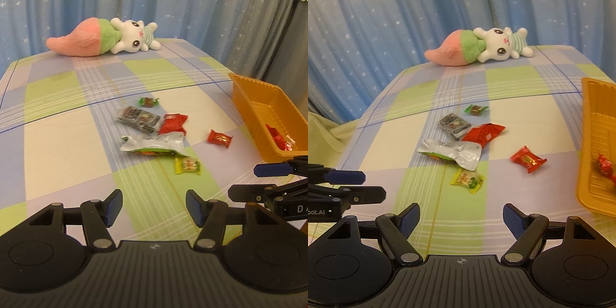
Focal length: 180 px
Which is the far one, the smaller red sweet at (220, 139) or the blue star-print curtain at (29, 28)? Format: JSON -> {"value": "blue star-print curtain"}
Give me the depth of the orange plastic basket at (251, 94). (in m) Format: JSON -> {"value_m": 0.441}
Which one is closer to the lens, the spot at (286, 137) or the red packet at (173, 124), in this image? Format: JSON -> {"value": "red packet at (173, 124)"}
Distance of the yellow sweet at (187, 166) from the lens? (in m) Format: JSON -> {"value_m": 0.283}
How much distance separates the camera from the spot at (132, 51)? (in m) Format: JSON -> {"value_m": 0.524}
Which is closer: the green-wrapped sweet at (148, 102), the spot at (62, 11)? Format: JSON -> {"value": "green-wrapped sweet at (148, 102)"}
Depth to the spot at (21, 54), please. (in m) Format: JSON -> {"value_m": 0.492}
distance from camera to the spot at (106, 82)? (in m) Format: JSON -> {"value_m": 0.405}
